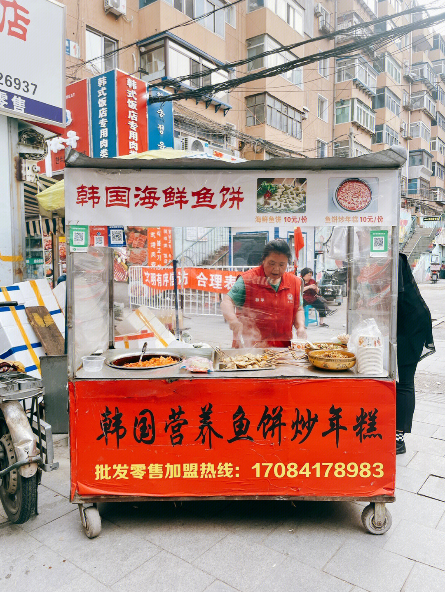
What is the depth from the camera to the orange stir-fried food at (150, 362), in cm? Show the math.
Edge pixels: (122, 365), (180, 359)
Actual size across the view ≈ 42.1 cm
Size in the image = √((180 − 122)² + (365 − 359)²) = 58 px
Focal length ≈ 430 px
Distance = focal length × actual size / size in the image = 430 × 42.1 / 58 = 312.1 cm
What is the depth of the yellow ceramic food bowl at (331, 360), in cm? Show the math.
Edge pixels: (309, 361), (355, 358)
Actual size across the view ≈ 29.7 cm
Size in the image = √((355 − 309)² + (361 − 358)²) = 46 px
Distance = focal length × actual size / size in the image = 430 × 29.7 / 46 = 277.6 cm
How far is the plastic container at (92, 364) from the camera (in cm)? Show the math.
Edge pixels: (82, 359), (105, 359)
Actual size across the view ≈ 15.5 cm
Size in the image = 105 − 82 = 23 px
Distance = focal length × actual size / size in the image = 430 × 15.5 / 23 = 289.8 cm
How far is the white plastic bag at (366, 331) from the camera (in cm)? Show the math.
Edge pixels: (347, 346), (381, 334)
Actual size across the view ≈ 23.9 cm
Size in the image = √((381 − 347)² + (346 − 334)²) = 36 px
Distance = focal length × actual size / size in the image = 430 × 23.9 / 36 = 285.5 cm
